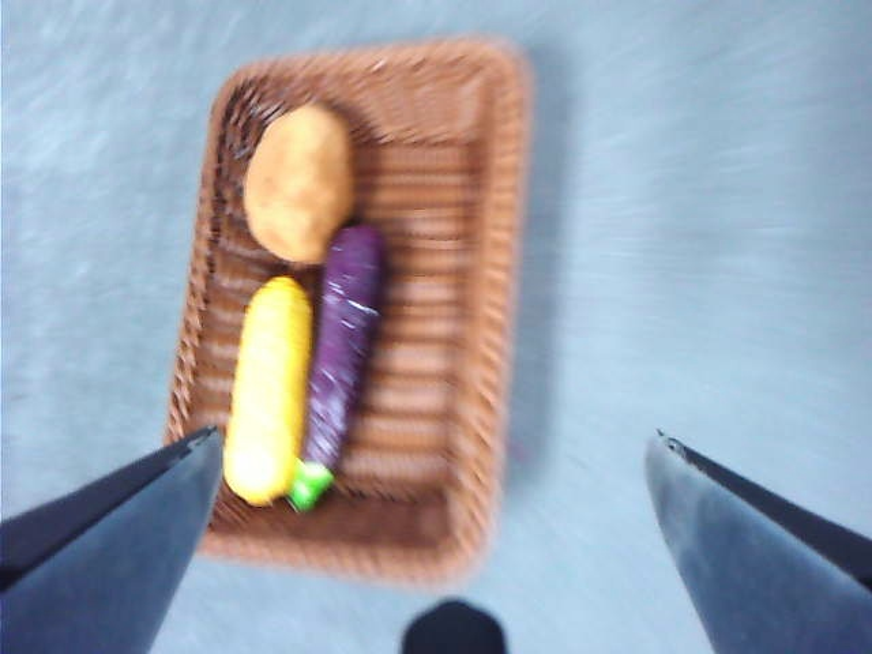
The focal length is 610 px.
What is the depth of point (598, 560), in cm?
8.1
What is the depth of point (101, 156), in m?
0.471
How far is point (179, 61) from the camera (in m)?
0.466
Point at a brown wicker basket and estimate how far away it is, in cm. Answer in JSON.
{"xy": [438, 112], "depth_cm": 37.3}
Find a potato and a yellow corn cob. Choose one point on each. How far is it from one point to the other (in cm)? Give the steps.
Potato: at (297, 177), depth ≈ 35.0 cm
Yellow corn cob: at (267, 412), depth ≈ 34.9 cm
Difference in the image plane ≈ 13.4 cm
Depth difference = 35.0 − 34.9 = 0.1 cm
Total distance = √(difference in the image plane² + depth difference²) = √(13.4² + 0.1²) = 13.4 cm
